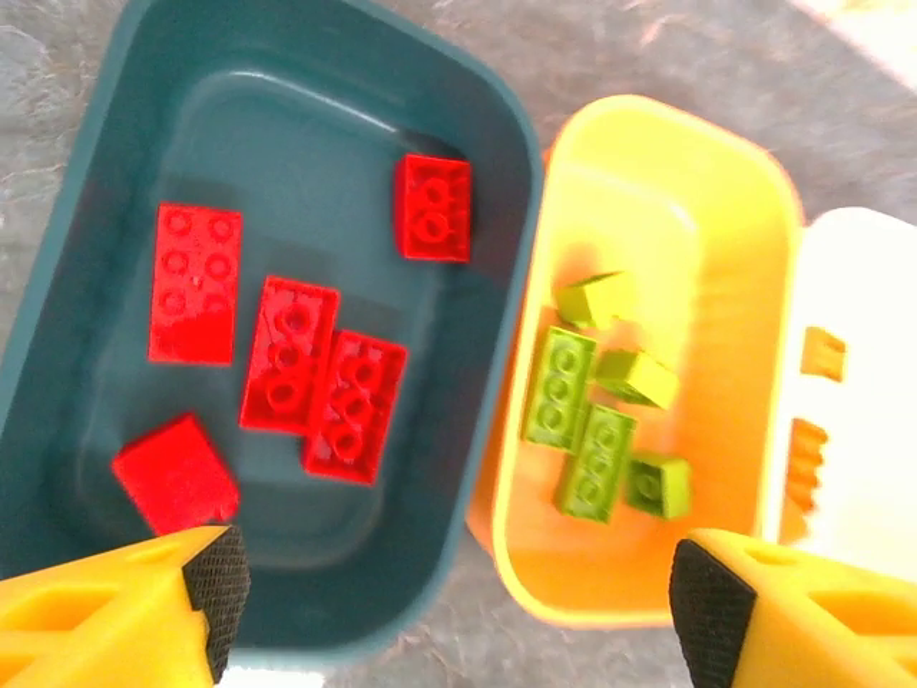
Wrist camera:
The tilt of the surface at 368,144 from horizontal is 1 degree.
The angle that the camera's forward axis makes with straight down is 24 degrees.
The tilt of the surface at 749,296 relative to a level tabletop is 83 degrees.
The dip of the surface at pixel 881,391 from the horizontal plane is 78 degrees.
